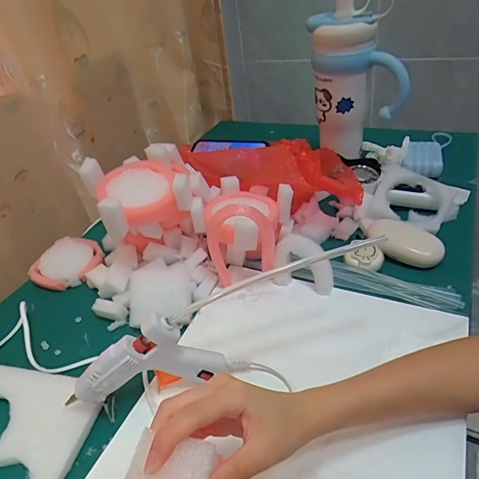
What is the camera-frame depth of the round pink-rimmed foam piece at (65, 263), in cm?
59.8
